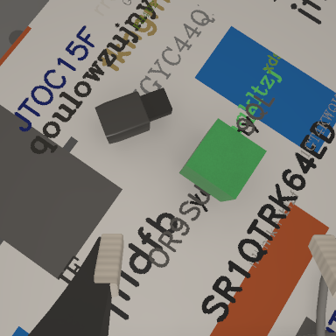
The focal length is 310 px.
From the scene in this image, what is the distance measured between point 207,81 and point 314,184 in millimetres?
96

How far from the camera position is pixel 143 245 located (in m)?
0.187

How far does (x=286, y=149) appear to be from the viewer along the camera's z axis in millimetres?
203

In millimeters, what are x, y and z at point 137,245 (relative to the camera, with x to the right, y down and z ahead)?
(-18, 47, 187)

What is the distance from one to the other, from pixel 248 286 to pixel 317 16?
188 mm

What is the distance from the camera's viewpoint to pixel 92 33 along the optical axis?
205 mm

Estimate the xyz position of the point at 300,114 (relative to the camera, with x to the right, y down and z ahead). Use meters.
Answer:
(0.087, -0.035, 0.208)

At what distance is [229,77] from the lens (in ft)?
0.681

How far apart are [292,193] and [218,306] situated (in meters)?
0.083

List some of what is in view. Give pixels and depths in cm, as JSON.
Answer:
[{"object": "cube", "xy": [223, 162], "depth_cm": 16.6}, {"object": "plug", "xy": [132, 114], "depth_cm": 17.9}]

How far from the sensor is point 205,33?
211mm

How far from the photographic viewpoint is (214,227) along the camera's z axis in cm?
19.2

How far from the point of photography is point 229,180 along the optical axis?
0.540 ft

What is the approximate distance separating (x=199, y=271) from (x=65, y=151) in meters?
0.111

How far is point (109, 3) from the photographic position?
209 mm
